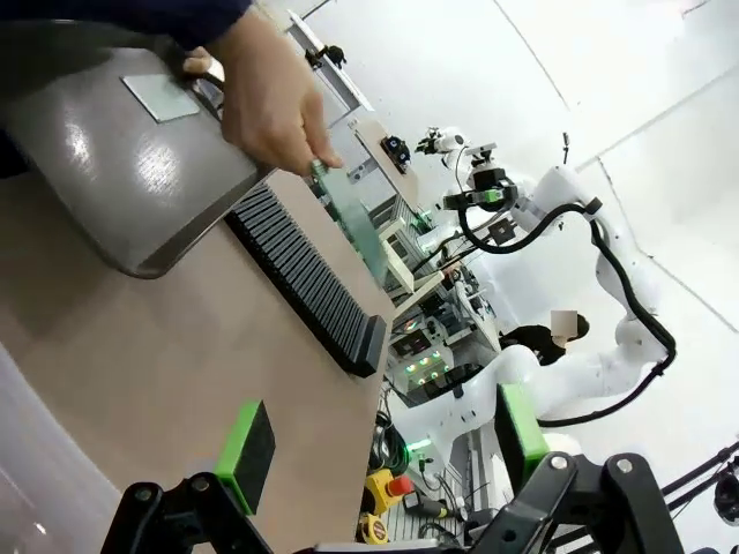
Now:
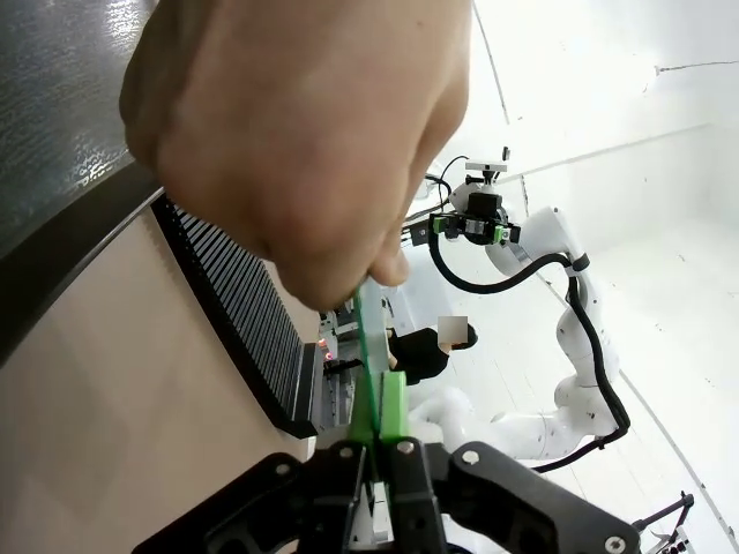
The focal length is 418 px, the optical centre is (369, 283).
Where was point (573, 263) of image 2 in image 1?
[586, 208]
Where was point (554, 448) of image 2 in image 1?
[615, 381]
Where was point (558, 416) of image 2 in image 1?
[616, 351]
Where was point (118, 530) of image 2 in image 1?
[210, 386]
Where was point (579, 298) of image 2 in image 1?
[602, 238]
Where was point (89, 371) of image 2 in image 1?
[197, 305]
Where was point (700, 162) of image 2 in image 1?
out of view
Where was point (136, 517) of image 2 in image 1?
[223, 384]
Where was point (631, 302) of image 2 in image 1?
[730, 256]
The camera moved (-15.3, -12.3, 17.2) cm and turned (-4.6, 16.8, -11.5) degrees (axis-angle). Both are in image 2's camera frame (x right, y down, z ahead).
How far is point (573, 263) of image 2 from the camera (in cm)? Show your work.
Match in image 1: (586, 208)
Lens distortion: too large to triangulate
Estimated depth ~ 76.3 cm
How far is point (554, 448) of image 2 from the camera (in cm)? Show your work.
Match in image 1: (615, 381)
Lens distortion: too large to triangulate
Estimated depth ~ 80.7 cm
